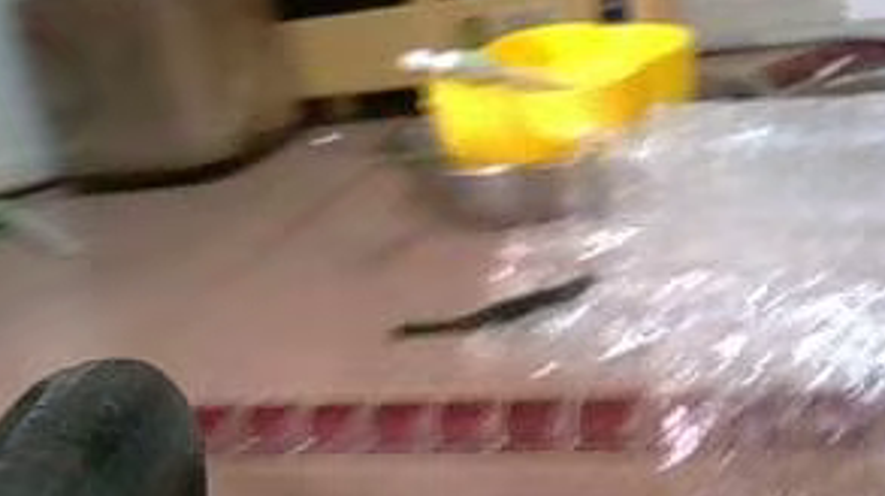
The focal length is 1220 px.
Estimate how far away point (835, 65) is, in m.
0.707
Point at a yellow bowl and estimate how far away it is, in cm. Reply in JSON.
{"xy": [620, 71], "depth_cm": 44.7}
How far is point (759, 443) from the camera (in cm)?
29.6
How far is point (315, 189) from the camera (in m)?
0.593
